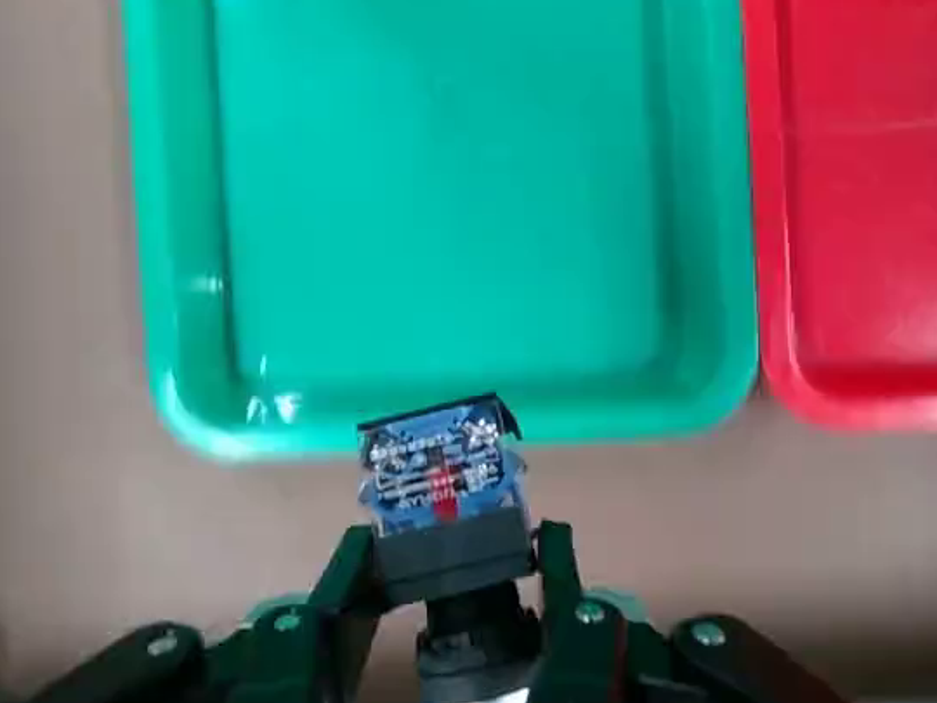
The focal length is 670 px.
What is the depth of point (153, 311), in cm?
29.6
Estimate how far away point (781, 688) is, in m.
0.09
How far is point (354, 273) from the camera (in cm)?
31.8
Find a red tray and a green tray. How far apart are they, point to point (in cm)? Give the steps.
Red tray: pixel (899, 9), depth ≈ 30.5 cm
Green tray: pixel (439, 134), depth ≈ 31.5 cm
Difference across the image ≈ 21.8 cm
Depth difference = 31.5 - 30.5 = 1.0 cm
Total distance = √(difference across the image² + depth difference²) = √(21.8² + 1.0²) = 21.8 cm
